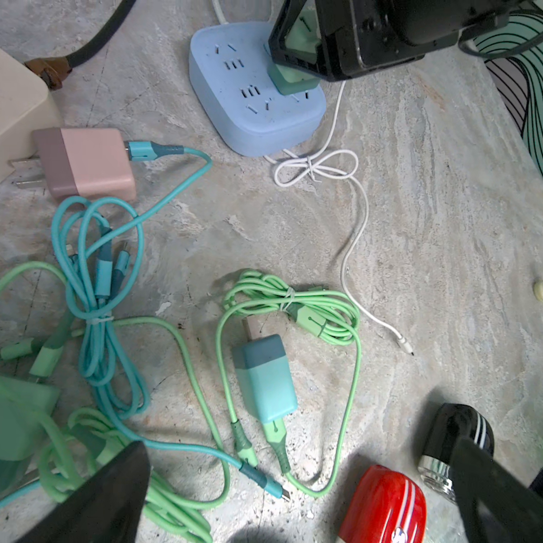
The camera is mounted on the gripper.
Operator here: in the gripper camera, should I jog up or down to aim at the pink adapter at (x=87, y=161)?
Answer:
To aim directly at the pink adapter at (x=87, y=161), the end effector must shift, in its own camera frame, up.
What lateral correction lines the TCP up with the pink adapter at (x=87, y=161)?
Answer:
The left/right displacement of the pink adapter at (x=87, y=161) relative to the tool tip is 13.0 centimeters left.
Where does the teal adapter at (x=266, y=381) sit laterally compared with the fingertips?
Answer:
The lateral shift required before the jaws line up with the teal adapter at (x=266, y=381) is 2.0 centimeters left.
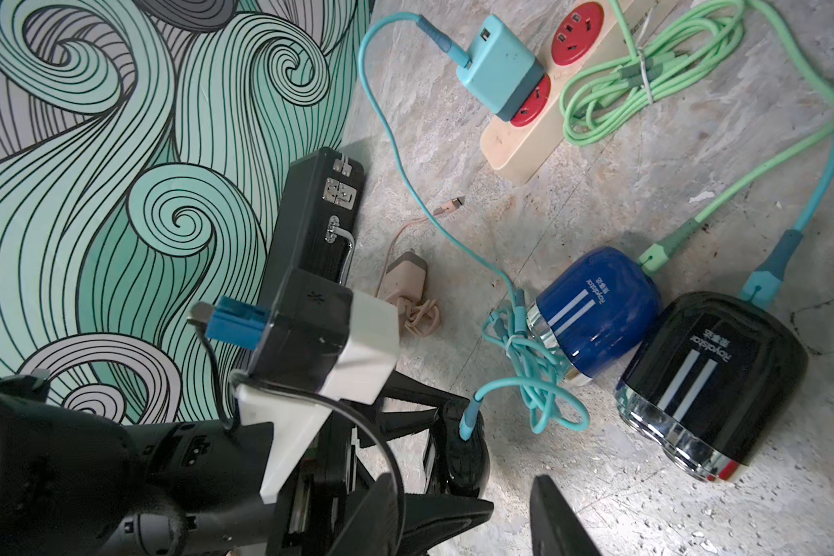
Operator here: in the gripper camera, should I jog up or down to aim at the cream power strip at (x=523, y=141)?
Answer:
To aim directly at the cream power strip at (x=523, y=141), the end effector must shift, in its own camera frame, up.
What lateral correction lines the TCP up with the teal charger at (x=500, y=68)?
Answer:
The left/right displacement of the teal charger at (x=500, y=68) relative to the tool tip is 2.4 centimeters right.
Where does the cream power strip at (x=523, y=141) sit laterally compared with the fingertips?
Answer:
The lateral shift required before the jaws line up with the cream power strip at (x=523, y=141) is 4.4 centimeters right.
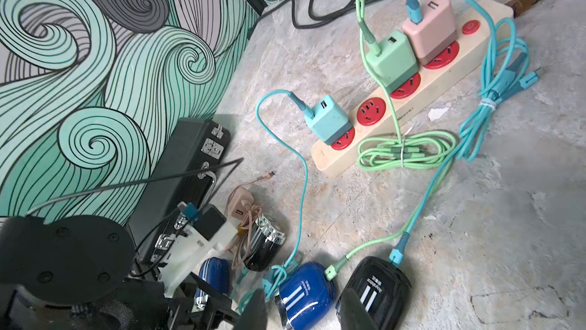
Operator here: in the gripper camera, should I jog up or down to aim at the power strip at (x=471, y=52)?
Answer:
To aim directly at the power strip at (x=471, y=52), the end effector must shift, in its own camera frame, up.
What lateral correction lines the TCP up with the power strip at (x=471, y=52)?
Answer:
The left/right displacement of the power strip at (x=471, y=52) relative to the tool tip is 17.5 centimeters right.
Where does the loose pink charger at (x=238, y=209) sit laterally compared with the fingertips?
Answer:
The lateral shift required before the jaws line up with the loose pink charger at (x=238, y=209) is 10.4 centimeters left.
